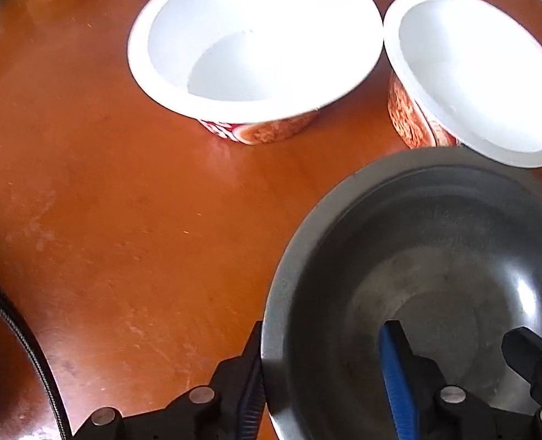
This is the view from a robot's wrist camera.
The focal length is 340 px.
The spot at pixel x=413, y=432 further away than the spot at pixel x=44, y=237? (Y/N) N
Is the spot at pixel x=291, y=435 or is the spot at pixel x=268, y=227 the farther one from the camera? The spot at pixel x=268, y=227, I'd say.
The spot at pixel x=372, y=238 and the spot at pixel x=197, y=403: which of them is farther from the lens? I think the spot at pixel x=372, y=238.
